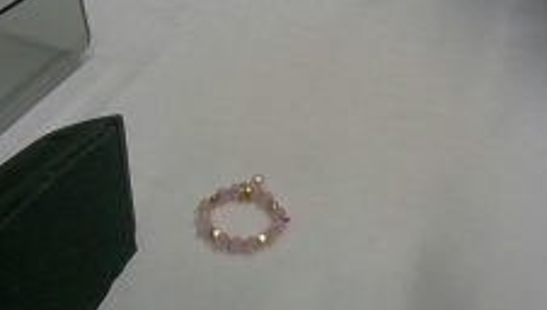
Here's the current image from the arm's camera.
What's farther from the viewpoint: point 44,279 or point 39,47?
The farther one is point 39,47.
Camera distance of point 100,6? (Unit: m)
Maybe 0.26 metres.
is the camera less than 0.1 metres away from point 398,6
nope
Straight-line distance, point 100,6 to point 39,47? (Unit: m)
I'd say 0.07 metres.
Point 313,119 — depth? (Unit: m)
Maybe 0.21 metres.
